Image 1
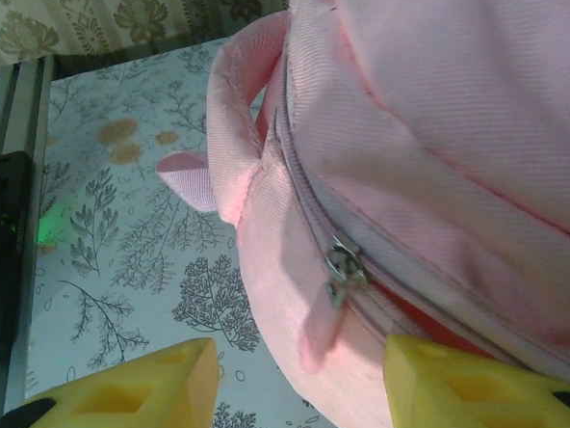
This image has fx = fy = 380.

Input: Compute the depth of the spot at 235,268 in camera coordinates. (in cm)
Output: 25.1
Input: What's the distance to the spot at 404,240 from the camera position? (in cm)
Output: 8.9
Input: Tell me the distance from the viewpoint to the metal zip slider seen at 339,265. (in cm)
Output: 9.5
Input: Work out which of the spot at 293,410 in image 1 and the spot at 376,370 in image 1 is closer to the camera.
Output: spot at 376,370 in image 1
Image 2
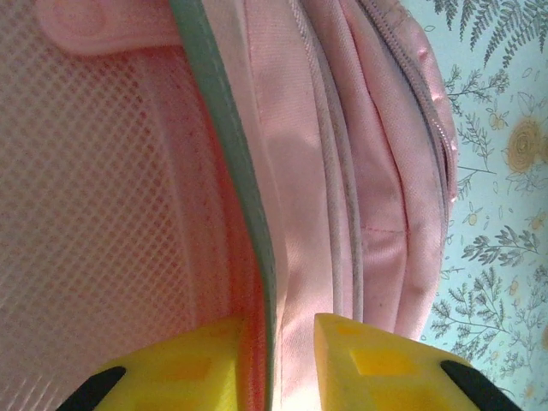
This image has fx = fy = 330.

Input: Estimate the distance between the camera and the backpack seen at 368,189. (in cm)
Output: 12.9
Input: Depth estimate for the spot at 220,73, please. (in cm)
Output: 7.4
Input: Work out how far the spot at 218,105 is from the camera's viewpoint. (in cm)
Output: 7.6
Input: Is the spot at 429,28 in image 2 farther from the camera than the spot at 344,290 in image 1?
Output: yes
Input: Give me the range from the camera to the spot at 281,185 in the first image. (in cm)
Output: 11.2
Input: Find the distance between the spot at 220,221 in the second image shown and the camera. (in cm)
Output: 9.4
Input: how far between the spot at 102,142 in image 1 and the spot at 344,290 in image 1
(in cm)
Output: 33.4
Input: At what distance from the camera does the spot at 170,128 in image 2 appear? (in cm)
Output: 8.8
